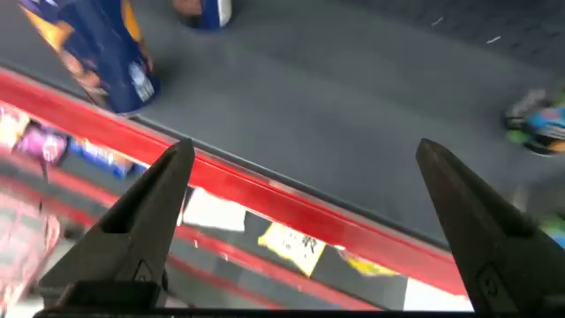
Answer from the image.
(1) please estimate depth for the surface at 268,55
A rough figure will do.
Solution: 0.33 metres
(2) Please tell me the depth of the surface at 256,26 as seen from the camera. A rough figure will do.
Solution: 0.36 metres
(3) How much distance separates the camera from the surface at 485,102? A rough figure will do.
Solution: 0.33 metres
